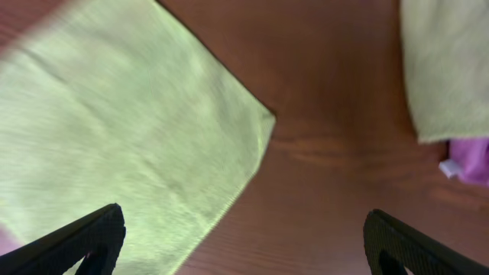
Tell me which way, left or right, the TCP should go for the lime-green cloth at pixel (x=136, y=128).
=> Left.
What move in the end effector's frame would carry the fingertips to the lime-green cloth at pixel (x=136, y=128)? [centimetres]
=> 12.9 centimetres to the left, 4.5 centimetres down, 20.3 centimetres forward.
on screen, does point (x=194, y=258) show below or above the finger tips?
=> Below.
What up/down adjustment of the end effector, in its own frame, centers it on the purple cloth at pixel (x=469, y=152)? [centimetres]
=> 9.4 centimetres down.
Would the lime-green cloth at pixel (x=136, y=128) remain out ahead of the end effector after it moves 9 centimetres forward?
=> Yes.
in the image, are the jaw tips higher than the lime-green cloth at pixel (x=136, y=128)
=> No.
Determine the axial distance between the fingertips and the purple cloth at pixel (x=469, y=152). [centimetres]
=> Around 23.8 centimetres.
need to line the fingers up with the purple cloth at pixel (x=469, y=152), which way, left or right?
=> Right.
